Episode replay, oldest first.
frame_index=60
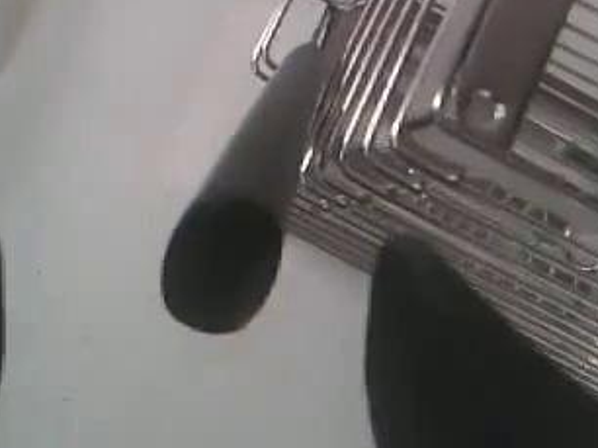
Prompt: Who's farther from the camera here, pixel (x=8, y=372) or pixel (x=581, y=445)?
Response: Pixel (x=8, y=372).

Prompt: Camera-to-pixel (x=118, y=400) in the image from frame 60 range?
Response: Roughly 34.6 cm.

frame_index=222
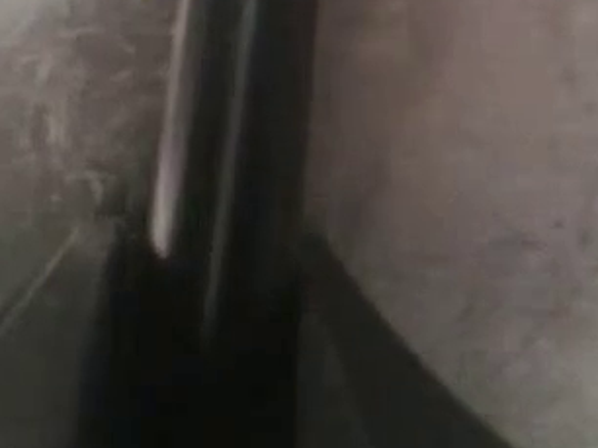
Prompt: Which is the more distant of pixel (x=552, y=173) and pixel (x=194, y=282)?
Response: Pixel (x=552, y=173).

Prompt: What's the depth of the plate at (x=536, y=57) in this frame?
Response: Roughly 12.7 cm.

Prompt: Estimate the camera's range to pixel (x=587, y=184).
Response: Roughly 13.2 cm.

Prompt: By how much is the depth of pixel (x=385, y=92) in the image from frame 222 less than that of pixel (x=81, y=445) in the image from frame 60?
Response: 21.5 cm.

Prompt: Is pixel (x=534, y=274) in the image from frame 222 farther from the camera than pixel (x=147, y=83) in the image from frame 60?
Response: No.

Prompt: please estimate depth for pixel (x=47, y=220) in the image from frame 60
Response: Roughly 34.6 cm.

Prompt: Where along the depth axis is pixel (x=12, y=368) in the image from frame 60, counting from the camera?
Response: Roughly 33.8 cm.

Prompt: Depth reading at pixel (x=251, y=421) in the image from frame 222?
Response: Roughly 10.7 cm.

